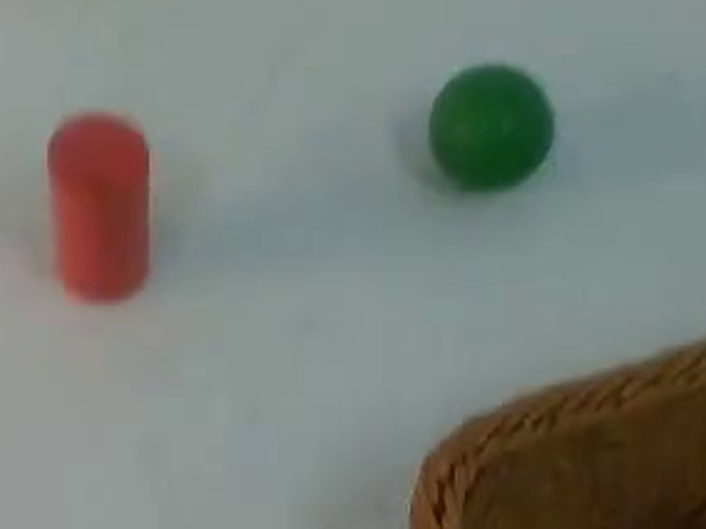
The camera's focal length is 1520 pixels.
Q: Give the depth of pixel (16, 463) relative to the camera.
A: ~491 mm.
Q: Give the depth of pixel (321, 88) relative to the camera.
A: ~587 mm.
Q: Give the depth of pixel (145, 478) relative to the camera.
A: ~491 mm.
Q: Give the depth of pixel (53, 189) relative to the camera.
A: ~491 mm.
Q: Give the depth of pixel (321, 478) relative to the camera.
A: ~494 mm.
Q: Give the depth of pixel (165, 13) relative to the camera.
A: ~602 mm.
